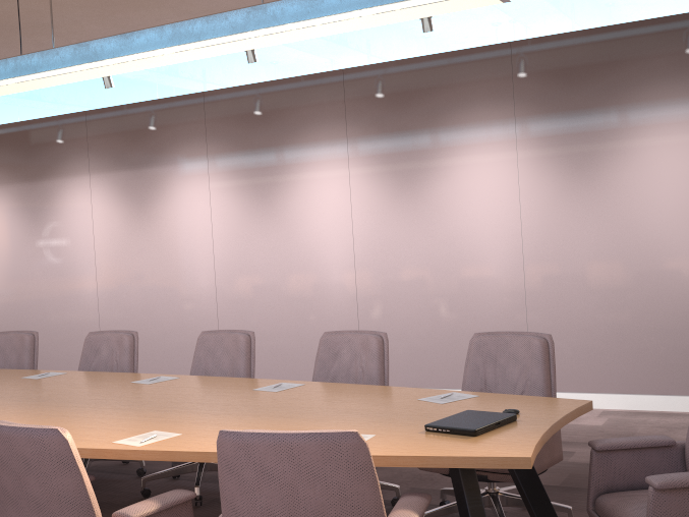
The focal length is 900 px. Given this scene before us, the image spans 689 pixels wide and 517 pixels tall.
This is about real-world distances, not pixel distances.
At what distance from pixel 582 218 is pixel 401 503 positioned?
481 cm

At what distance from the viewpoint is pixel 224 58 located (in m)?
9.19

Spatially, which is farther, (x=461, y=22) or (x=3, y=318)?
(x=3, y=318)

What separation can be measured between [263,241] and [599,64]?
11.3 ft

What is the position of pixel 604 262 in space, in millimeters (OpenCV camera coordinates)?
(2064, 28, 7295)

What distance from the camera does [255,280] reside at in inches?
345

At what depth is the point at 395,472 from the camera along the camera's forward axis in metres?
5.76

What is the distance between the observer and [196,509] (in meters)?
5.18

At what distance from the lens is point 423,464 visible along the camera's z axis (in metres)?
3.12

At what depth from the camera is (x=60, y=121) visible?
9.79 meters

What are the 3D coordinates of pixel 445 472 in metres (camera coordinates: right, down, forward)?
(0.50, 1.06, 4.49)

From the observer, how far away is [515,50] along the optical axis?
24.7 ft

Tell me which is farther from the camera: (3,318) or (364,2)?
(3,318)

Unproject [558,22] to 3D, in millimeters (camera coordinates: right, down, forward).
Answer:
(1800, -1988, 7687)

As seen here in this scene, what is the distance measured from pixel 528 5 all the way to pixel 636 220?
209 cm

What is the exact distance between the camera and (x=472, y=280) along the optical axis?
307 inches

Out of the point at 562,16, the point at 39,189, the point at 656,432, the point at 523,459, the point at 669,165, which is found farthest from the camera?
the point at 39,189

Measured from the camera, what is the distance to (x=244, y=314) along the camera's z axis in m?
8.83

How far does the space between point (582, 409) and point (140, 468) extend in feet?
10.7

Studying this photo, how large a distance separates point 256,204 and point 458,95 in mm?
2231

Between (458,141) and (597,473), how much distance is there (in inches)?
176

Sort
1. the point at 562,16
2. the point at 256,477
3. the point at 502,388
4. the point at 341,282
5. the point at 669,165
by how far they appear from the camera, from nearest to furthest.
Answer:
the point at 256,477 < the point at 502,388 < the point at 669,165 < the point at 562,16 < the point at 341,282

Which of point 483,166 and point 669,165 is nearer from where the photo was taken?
point 669,165
